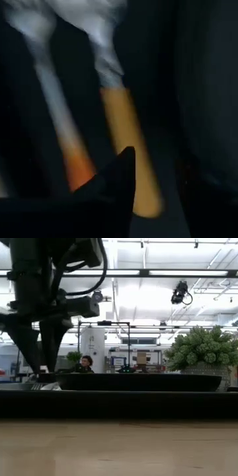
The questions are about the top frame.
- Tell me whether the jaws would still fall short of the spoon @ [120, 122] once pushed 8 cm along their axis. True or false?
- False
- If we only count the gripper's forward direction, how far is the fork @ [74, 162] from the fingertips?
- Roughly 35 mm ahead of the tips.
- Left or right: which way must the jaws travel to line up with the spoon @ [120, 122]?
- Left, no doubt.
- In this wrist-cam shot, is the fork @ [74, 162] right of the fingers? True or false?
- False
